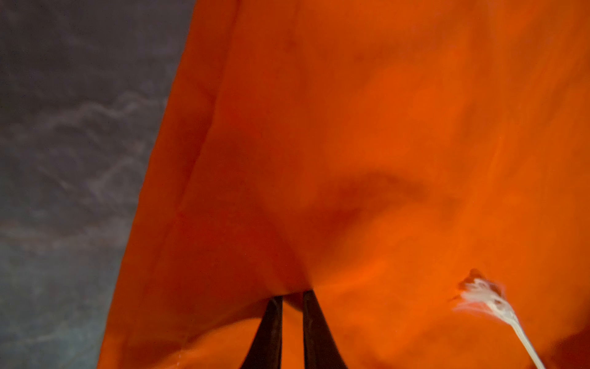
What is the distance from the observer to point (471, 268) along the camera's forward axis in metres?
0.117

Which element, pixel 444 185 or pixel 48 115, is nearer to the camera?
pixel 48 115

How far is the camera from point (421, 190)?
0.096 metres

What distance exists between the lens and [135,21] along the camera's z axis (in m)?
0.064

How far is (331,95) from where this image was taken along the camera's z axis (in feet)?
0.261

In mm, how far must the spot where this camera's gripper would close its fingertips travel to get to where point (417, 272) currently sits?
65

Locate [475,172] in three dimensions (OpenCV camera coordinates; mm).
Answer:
(90, -5, 102)

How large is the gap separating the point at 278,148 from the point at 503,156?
11.6 centimetres

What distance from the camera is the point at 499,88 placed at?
96 millimetres

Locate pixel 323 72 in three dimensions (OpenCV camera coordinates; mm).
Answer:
(11, -38, 77)

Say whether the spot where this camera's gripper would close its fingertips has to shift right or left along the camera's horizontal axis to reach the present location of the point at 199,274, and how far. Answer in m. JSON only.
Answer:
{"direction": "left", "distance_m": 0.036}

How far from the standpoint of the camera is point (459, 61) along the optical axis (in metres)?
0.088

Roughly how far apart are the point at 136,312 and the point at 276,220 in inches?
2.47

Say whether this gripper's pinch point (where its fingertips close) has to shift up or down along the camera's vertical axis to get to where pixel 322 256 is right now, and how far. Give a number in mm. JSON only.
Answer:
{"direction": "up", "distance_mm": 20}

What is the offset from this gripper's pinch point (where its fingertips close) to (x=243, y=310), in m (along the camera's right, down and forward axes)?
(-0.020, 0.000, -0.006)

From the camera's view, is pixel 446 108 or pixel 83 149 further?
pixel 446 108

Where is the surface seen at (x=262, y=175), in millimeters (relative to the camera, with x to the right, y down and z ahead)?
(-12, -3, 80)

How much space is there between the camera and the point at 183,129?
7.3 centimetres

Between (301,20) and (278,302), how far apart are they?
0.326 feet

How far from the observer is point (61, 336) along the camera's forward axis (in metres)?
0.075

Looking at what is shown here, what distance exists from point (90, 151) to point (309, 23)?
0.083 m

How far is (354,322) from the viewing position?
4.07 inches

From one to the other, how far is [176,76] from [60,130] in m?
0.038

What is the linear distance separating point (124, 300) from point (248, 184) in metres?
0.062
